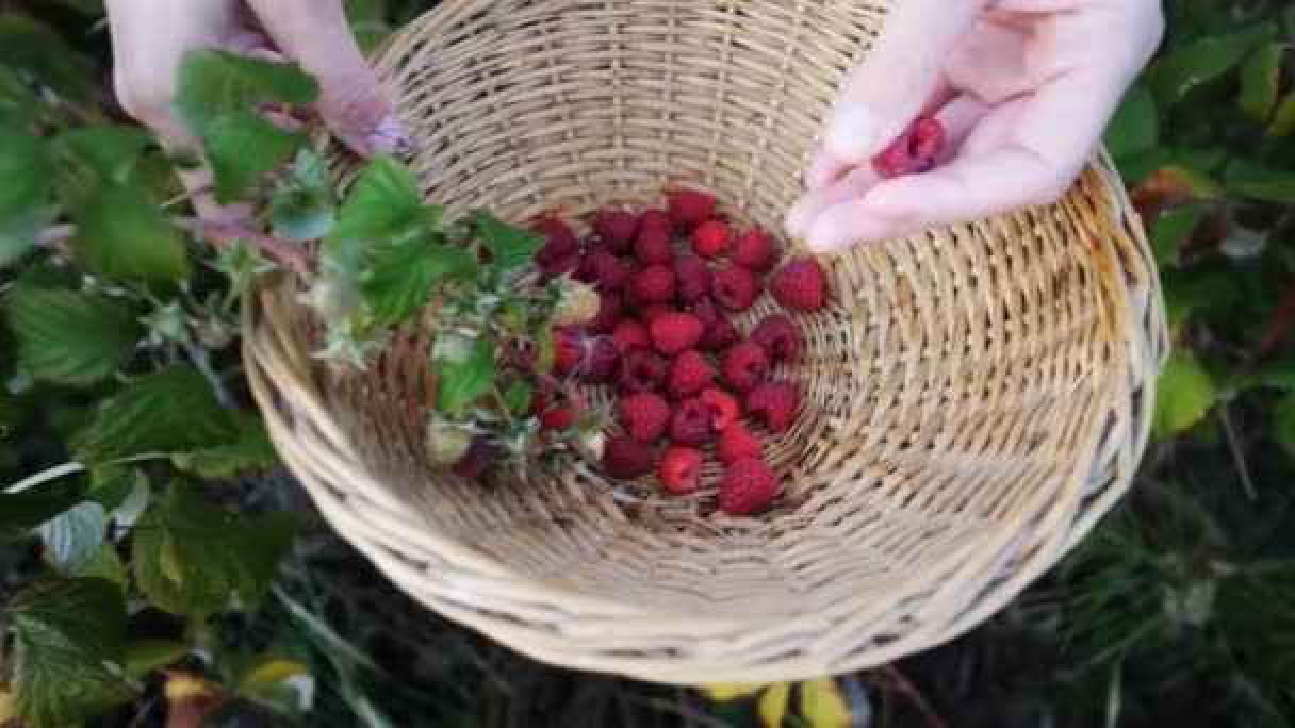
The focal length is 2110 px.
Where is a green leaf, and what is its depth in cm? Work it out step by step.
Location: (205, 554)
Endpoints: (135, 558), (286, 552)
Span in the image = sqrt((286 - 135)^2 + (558 - 552)^2) = 151 px
True span ≈ 6.5 cm
Depth = focal length * true span / span in the image = 2110 * 6.5 / 151 = 90.8 cm
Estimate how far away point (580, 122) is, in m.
1.052
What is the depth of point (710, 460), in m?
1.036
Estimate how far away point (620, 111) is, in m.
1.055
